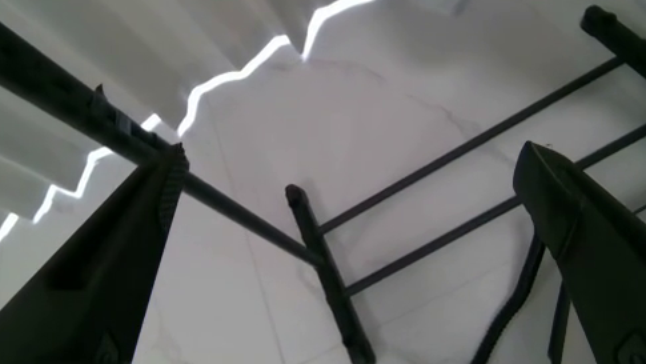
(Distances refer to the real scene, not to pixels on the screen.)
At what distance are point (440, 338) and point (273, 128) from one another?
0.617 meters

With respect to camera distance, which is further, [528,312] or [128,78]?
[128,78]

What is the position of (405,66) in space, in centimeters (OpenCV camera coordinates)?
(19.3, -27.1, 100.6)

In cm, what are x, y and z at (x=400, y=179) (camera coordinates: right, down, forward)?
(16.0, -0.6, 90.4)

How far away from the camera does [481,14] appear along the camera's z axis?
3.215 ft

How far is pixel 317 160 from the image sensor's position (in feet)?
3.288

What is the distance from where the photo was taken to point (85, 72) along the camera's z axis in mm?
1004

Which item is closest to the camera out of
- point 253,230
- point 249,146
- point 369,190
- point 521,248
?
point 253,230

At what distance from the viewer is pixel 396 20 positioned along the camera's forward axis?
41.97 inches

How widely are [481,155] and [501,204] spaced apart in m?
0.110

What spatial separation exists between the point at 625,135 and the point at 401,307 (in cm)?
50.2

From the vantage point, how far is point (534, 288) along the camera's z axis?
2.397 ft

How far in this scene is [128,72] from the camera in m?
1.054

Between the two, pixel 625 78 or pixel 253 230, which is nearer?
pixel 253 230

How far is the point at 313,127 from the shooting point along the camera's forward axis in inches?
41.03

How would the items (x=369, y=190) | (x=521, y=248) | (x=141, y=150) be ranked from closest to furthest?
(x=141, y=150), (x=521, y=248), (x=369, y=190)

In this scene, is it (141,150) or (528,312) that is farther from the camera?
(528,312)

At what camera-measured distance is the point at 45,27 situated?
2.877 ft

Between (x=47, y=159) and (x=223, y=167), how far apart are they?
1.695 ft

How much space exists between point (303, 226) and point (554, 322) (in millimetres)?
486

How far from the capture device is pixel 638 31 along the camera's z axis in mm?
823

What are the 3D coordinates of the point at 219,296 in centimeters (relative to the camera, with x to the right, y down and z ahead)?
(-23.0, 25.3, 95.9)

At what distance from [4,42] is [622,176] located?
0.874 meters
